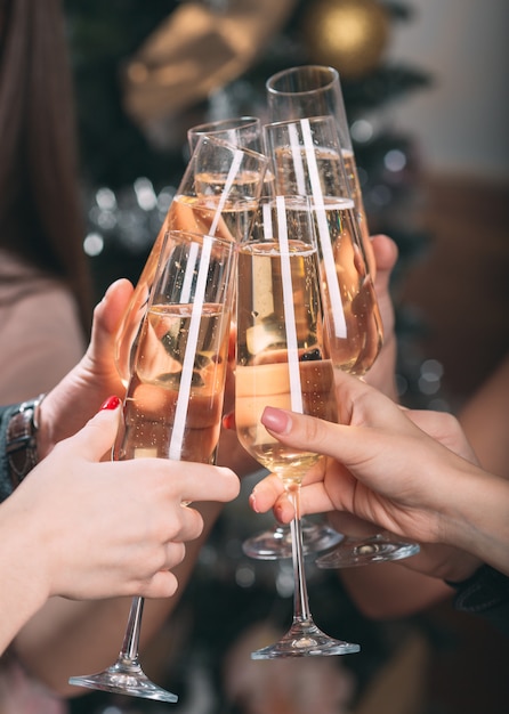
Q1. How long would a straight line from the glass stem at pixel (298, 560) to the glass base at pixel (124, 682) be (millimetres)? Format: JSON
A1. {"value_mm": 109}

Q2. In this picture, how far from the camera is the glass stem at pixel (298, 560) (millimetres)? Format: JSON
A2. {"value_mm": 736}

Q3. how far away is the sparkling wine at pixel (276, 353) from the camera in this shot
[millimetres] Format: JSON
A3. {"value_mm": 710}

